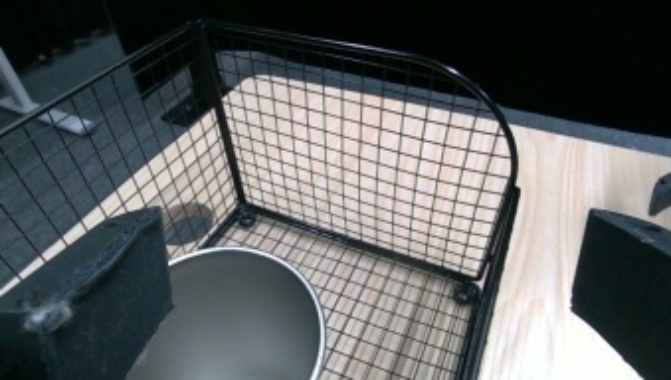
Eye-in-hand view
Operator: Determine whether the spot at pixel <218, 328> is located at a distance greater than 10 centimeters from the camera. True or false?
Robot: True.
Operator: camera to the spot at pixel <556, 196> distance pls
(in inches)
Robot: The camera is 14.7 inches from the spot at pixel <556, 196>.
